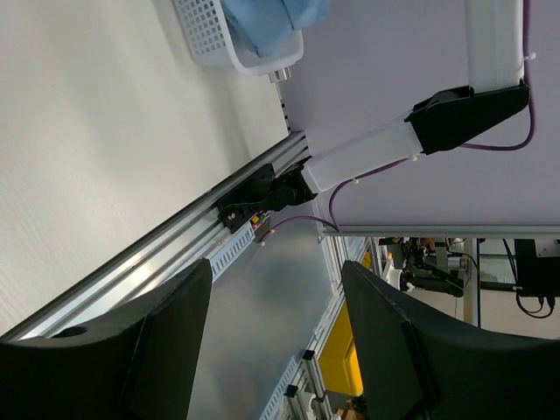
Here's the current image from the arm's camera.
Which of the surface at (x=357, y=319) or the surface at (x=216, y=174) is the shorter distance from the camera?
The surface at (x=357, y=319)
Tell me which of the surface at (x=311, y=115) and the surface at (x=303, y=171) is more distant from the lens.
The surface at (x=311, y=115)
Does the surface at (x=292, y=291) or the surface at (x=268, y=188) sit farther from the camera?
The surface at (x=292, y=291)
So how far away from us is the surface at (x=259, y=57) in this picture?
586 millimeters
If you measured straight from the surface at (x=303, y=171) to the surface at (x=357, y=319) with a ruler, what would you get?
456 millimeters
